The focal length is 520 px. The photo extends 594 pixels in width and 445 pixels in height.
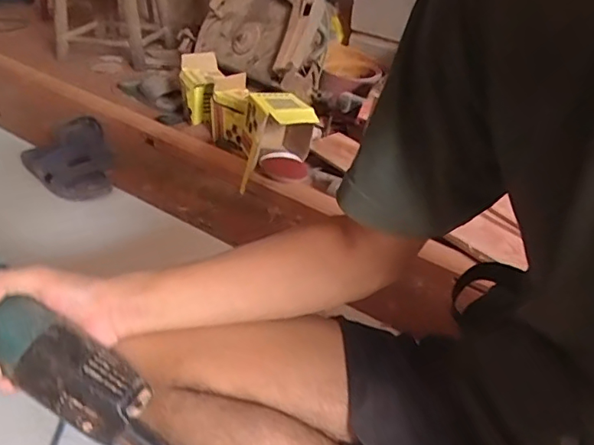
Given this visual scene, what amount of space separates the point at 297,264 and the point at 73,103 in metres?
1.07

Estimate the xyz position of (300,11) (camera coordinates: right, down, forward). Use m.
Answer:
(0.008, -0.519, 1.287)

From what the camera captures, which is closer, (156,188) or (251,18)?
(156,188)

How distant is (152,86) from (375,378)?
1219 mm

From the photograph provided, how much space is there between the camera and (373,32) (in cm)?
147.0

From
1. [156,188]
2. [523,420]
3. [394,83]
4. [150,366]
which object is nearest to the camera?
[394,83]

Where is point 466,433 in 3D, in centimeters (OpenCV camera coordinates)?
(15.6, 19.5, 48.7)

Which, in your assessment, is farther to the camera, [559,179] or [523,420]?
[523,420]

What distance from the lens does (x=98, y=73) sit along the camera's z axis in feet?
5.20

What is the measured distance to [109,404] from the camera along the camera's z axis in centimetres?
41.3

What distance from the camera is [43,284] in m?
0.44

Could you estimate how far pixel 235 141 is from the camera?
3.920 ft

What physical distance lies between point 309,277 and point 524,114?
25.0 centimetres

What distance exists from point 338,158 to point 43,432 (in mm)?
751

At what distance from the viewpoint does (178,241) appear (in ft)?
3.08

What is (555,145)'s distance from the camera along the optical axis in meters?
0.30

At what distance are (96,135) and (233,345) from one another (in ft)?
2.68

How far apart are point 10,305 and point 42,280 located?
31mm

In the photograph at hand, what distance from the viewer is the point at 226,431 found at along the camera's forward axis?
0.45m

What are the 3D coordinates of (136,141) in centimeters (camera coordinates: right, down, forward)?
(-36.3, -18.4, 118.3)

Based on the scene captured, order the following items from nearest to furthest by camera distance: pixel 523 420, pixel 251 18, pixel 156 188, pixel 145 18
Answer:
pixel 523 420, pixel 156 188, pixel 251 18, pixel 145 18

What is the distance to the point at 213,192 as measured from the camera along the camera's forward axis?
1042 millimetres

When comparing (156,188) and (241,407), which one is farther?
(156,188)
